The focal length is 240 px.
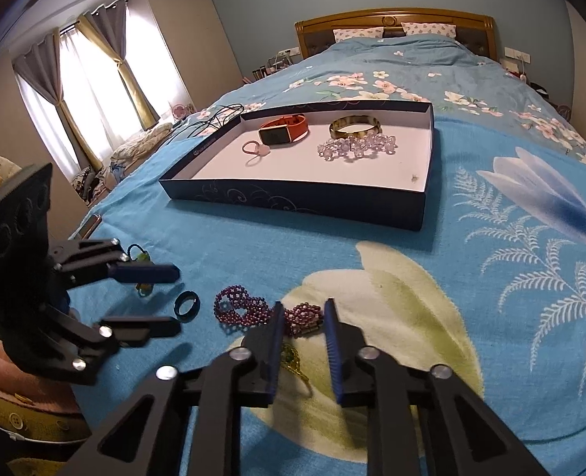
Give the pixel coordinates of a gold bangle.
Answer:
(354, 128)

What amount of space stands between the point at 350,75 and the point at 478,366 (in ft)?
2.871

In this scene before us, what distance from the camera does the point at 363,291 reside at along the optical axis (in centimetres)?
13.0

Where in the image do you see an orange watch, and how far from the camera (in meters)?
(282,131), 0.276 meters

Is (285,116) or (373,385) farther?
(285,116)

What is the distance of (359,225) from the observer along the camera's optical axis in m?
0.165

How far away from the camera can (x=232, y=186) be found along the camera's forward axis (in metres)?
0.206

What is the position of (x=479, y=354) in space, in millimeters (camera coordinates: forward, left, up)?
(81, -90, -56)

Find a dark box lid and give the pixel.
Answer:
[292, 205]

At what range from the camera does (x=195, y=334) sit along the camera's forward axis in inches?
5.60

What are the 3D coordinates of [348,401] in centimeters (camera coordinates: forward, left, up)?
(6.3, -1.7, -5.2)

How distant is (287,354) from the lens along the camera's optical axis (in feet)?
0.378

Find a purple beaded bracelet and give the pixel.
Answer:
(241, 309)

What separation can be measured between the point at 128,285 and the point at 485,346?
28.7 cm

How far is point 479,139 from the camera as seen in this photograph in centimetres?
19.2

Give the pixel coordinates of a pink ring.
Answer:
[255, 150]

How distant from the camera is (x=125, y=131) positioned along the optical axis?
1.907 metres

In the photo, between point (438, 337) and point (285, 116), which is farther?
point (285, 116)

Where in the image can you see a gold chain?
(292, 361)

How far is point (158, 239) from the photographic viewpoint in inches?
9.28

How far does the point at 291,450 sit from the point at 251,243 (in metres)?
0.143

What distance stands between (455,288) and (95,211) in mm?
587

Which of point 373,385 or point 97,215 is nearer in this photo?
point 373,385
